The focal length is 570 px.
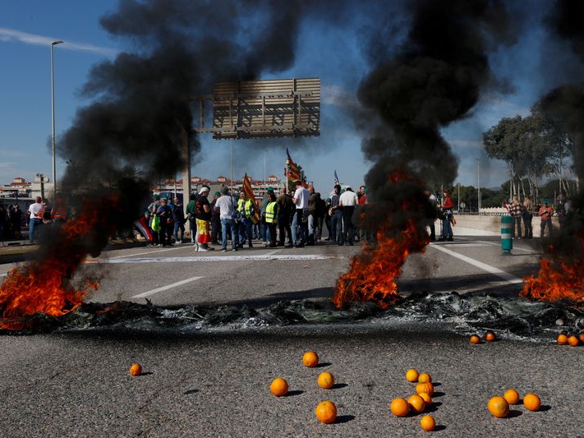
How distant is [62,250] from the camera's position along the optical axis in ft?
19.7

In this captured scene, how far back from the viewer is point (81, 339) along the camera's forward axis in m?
5.31

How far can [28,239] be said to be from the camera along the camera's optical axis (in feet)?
89.0

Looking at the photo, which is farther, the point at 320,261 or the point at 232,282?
the point at 320,261

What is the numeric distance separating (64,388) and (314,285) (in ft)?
17.1

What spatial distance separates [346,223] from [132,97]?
11.7m

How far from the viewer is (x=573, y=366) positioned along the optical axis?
13.5 ft

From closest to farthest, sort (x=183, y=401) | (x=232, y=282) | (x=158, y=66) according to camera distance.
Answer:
(x=183, y=401) < (x=158, y=66) < (x=232, y=282)

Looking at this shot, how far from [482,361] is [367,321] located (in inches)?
66.6

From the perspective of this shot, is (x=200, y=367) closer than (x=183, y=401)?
No

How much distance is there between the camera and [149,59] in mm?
6368

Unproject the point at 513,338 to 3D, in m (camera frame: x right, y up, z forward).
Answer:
(1.94, -1.05, 4.98)

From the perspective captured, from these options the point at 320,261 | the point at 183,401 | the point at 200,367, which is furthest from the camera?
the point at 320,261

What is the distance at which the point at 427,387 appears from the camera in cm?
352

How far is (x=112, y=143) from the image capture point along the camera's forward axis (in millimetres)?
6265

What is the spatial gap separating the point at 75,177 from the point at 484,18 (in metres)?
4.95

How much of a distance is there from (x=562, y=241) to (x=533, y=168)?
11.1 ft

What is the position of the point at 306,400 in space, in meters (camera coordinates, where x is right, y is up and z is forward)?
(0.09, -1.12, 3.54)

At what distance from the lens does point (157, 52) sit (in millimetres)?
6379

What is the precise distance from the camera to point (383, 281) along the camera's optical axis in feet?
21.0

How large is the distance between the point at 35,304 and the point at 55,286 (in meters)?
0.26

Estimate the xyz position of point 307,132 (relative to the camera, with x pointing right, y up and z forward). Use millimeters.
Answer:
(231, 1273, 8458)
